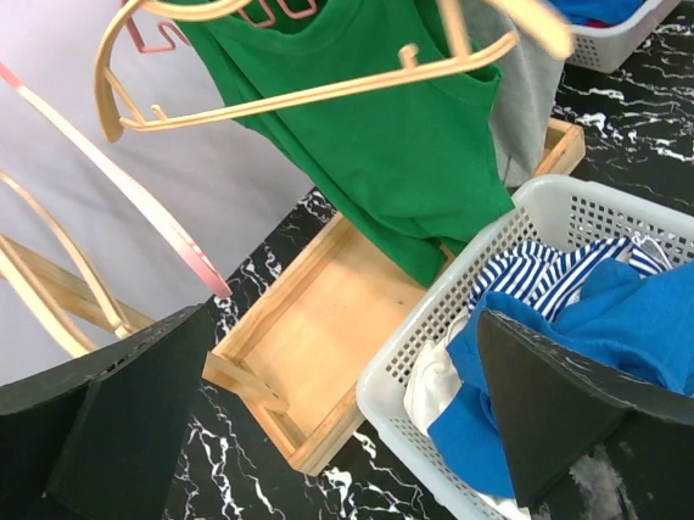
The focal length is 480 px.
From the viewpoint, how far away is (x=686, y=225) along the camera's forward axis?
44.0 centimetres

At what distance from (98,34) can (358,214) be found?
38.0 centimetres

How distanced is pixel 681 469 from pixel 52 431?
0.088 metres

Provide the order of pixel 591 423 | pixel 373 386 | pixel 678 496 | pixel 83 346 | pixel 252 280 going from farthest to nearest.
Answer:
1. pixel 252 280
2. pixel 373 386
3. pixel 83 346
4. pixel 591 423
5. pixel 678 496

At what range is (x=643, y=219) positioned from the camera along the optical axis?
470mm

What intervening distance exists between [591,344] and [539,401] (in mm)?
308

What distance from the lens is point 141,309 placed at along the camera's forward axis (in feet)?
2.535

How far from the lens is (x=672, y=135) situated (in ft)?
2.016

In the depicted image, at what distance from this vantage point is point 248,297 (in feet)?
2.636

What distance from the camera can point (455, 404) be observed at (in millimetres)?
447

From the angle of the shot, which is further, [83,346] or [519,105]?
[519,105]

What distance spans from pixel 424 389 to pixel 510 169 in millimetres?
306

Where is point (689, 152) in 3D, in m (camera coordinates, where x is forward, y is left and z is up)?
(0.592, -0.433, 0.136)

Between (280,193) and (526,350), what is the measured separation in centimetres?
76.4

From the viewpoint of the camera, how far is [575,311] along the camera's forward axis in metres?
0.419

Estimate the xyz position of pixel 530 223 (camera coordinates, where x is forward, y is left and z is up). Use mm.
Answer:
(565, -219, 44)

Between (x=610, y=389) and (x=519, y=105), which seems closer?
(x=610, y=389)

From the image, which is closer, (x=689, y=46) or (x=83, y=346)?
(x=83, y=346)

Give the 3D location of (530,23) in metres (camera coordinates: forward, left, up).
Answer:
(0.251, -0.098, 0.127)

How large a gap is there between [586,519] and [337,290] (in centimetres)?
63.9

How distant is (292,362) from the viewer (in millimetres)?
688

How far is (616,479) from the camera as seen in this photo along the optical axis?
0.075m

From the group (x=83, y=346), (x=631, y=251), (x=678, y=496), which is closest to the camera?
(x=678, y=496)
